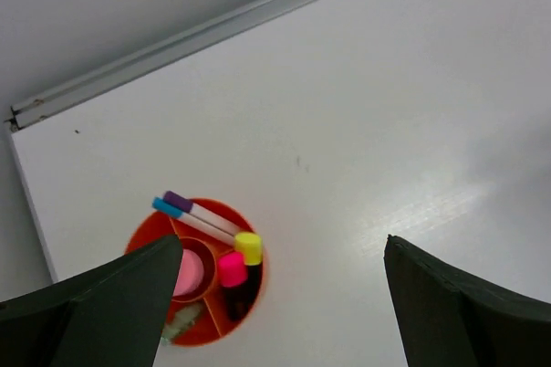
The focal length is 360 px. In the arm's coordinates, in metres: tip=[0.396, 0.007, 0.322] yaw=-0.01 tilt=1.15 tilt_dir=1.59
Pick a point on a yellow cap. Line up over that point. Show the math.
Yellow cap: at (248, 242)
Going straight down, the gripper lands at: (306, 282)
Gap right in the image ≈ -0.050 m
Gap up in the image ≈ 0.030 m
Image right, in the arm's axes = (cos(yaw), sin(yaw)) = (cos(-0.01), sin(-0.01)) = (1.000, -0.010)
Image up, in the arm's axes = (-sin(yaw), cos(yaw)) = (0.010, 1.000)
Move = gap right * image right + gap up * image up = -0.050 * (1.000, -0.010) + 0.030 * (0.010, 1.000) = (-0.050, 0.030) m
Target = tip + move = (0.396, 0.007) + (-0.050, 0.030) = (0.346, 0.037) m
Distance to move = sqrt((-0.050)^2 + 0.030^2) = 0.058 m
Lined up already (within 0.02 m)? 0.058 >= 0.02, so no
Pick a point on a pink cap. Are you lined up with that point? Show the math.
Pink cap: at (232, 269)
Going straight down, the gripper lands at: (306, 282)
Gap right in the image ≈ -0.067 m
Gap up in the image ≈ 0.006 m
Image right, in the arm's axes = (cos(yaw), sin(yaw)) = (cos(-0.01), sin(-0.01)) = (1.000, -0.010)
Image up, in the arm's axes = (-sin(yaw), cos(yaw)) = (0.010, 1.000)
Move = gap right * image right + gap up * image up = -0.067 * (1.000, -0.010) + 0.006 * (0.010, 1.000) = (-0.067, 0.007) m
Target = tip + move = (0.396, 0.007) + (-0.067, 0.007) = (0.329, 0.014) m
Distance to move = sqrt((-0.067)^2 + 0.007^2) = 0.067 m
Lined up (within 0.02 m)? 0.067 >= 0.02, so no
